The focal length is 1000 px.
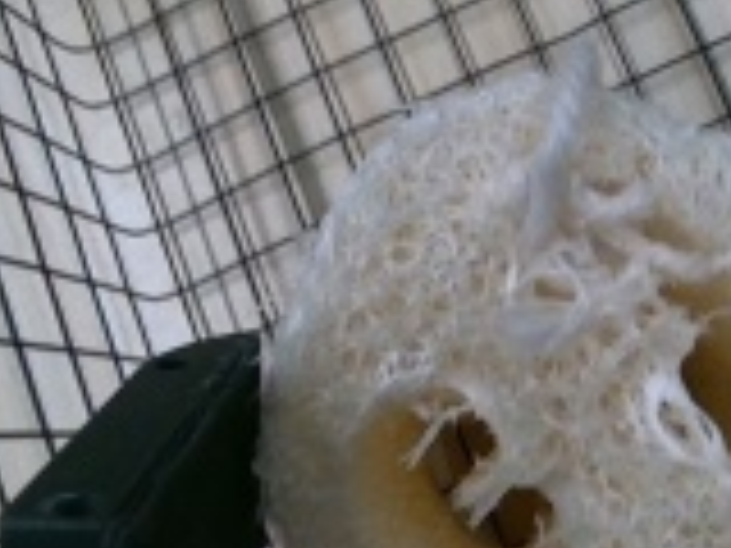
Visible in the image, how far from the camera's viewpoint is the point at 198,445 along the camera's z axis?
3.04 inches

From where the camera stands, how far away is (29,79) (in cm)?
20.5

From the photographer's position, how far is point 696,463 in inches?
2.91

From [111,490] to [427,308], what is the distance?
0.085 ft

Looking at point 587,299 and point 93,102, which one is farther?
point 93,102

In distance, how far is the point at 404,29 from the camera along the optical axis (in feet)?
0.611

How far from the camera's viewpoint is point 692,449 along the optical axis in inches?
2.93

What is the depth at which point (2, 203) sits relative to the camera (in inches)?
8.01

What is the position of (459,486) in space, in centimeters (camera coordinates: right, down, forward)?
(0.8, 1.8, 8.1)

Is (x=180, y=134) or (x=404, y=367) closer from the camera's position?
(x=404, y=367)

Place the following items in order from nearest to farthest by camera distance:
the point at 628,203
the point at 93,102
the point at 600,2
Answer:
1. the point at 628,203
2. the point at 600,2
3. the point at 93,102

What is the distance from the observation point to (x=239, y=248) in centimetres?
18.8

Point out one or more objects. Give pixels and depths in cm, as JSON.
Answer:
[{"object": "pale loofah sponge", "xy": [587, 431], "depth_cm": 7.5}]

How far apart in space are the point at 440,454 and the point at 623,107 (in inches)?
1.23

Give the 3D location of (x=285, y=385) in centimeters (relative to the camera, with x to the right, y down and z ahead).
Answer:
(-0.6, 0.9, 8.0)

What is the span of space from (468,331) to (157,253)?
126mm

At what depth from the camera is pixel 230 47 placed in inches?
7.69

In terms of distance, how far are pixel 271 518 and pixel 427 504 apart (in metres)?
0.014
